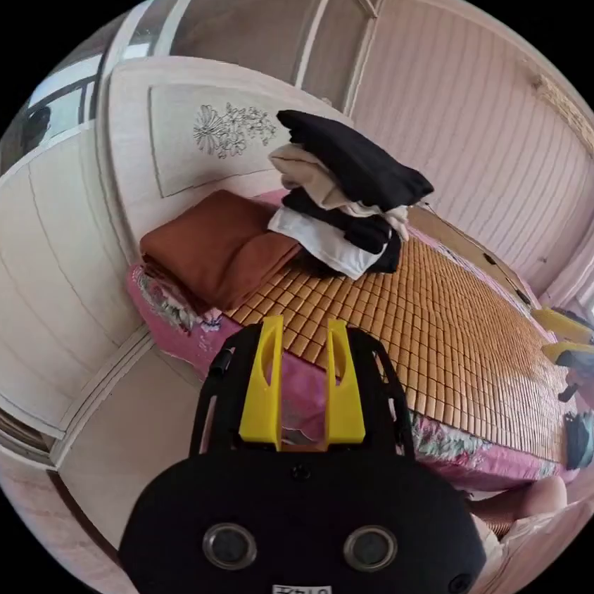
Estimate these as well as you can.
**Question:** Estimate the real-world distance between the spot at (x=445, y=222) and the spot at (x=166, y=331).
[a] 91.9 inches
[b] 140.6 inches
**Answer:** [a] 91.9 inches

**Question:** Which of the spot at (x=166, y=331) and the spot at (x=181, y=393) is at the greater distance from the camera?
[a] the spot at (x=181, y=393)
[b] the spot at (x=166, y=331)
**Answer:** [a] the spot at (x=181, y=393)

**Question:** please estimate depth for the spot at (x=299, y=279)
[a] 11.6 inches
[b] 19.8 inches
**Answer:** [b] 19.8 inches

**Question:** What's the depth of the spot at (x=418, y=217) in this frame?
[a] 30.6 inches
[b] 52.7 inches
**Answer:** [b] 52.7 inches

**Question:** What distance separates the spot at (x=355, y=443) from the camera?
[a] 1.0 inches
[b] 2.2 inches
**Answer:** [b] 2.2 inches

